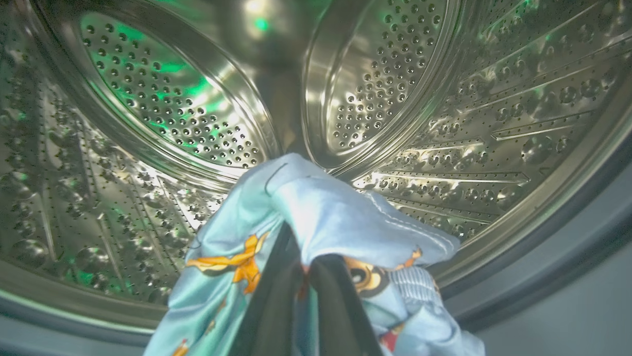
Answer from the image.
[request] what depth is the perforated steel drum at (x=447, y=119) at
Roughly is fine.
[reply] 0.33 m
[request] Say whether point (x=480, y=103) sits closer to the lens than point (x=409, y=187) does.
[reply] yes
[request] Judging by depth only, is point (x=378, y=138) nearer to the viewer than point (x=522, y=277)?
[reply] no
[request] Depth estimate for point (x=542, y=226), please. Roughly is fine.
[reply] 0.13 m
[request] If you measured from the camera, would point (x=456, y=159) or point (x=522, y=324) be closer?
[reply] point (x=522, y=324)
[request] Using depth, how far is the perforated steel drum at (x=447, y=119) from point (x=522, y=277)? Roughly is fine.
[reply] 0.24 m
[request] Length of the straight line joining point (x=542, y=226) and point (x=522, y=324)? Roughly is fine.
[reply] 0.05 m
